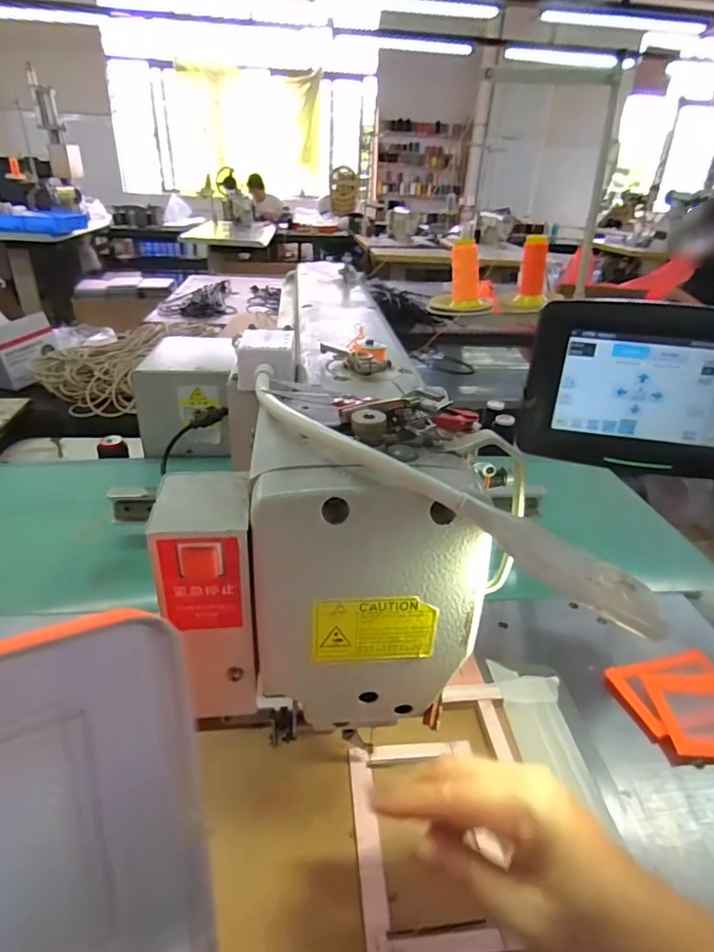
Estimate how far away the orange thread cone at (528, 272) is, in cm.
97.9
